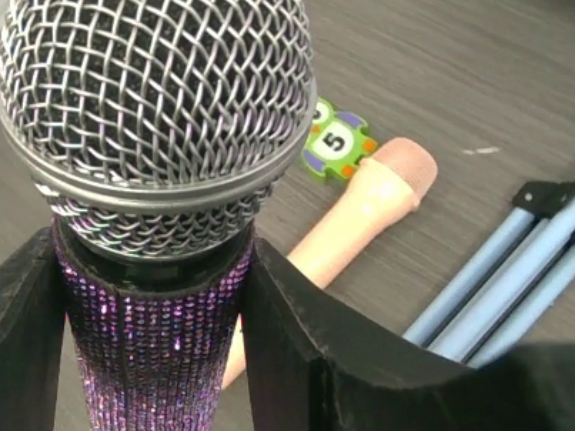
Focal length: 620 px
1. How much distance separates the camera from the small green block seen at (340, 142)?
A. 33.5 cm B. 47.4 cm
B
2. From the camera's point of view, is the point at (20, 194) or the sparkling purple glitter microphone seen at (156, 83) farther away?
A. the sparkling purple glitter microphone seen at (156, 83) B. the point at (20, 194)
B
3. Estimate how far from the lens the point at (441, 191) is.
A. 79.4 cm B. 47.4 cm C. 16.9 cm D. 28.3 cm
B
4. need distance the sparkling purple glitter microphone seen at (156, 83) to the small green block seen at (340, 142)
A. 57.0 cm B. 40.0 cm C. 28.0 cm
B
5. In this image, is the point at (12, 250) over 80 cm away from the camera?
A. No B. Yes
A
